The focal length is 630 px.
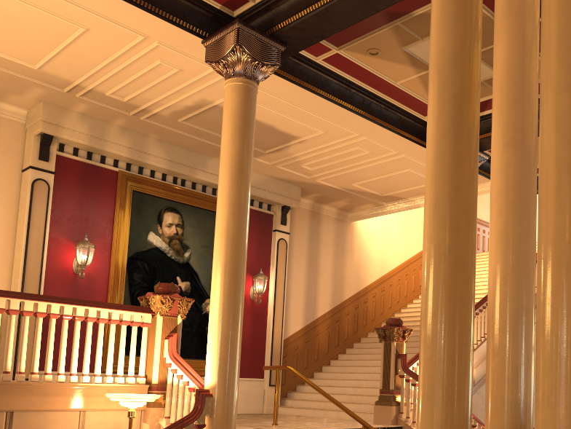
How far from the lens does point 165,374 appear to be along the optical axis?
291 inches

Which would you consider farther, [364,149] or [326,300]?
[326,300]

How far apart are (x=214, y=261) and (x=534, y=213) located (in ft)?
11.3

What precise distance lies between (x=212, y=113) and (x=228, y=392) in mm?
5335

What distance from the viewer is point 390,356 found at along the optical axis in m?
10.1

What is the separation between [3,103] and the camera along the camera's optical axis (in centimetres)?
1072

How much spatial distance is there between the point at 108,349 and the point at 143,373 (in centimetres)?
49

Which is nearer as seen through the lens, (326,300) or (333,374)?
(333,374)

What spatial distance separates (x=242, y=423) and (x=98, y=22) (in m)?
5.69

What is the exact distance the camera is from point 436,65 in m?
4.35

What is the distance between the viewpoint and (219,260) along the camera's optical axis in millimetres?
6741

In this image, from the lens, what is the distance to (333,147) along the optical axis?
37.6 ft

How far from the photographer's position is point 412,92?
8974 mm

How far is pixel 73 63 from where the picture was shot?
9.31 m

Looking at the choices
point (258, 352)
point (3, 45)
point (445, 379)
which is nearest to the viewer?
point (445, 379)

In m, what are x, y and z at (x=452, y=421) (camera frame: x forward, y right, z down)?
(3.66, 1.03, 1.25)

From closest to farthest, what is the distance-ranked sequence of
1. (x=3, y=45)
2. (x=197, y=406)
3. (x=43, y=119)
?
(x=197, y=406) → (x=3, y=45) → (x=43, y=119)

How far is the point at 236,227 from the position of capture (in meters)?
6.82

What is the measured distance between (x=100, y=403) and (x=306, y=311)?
7713 mm

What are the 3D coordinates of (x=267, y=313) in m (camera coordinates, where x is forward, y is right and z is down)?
(13.15, -0.37, 2.05)

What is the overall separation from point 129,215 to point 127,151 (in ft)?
3.57

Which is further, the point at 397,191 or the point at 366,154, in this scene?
the point at 397,191

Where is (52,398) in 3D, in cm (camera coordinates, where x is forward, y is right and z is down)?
(658, -237, 188)
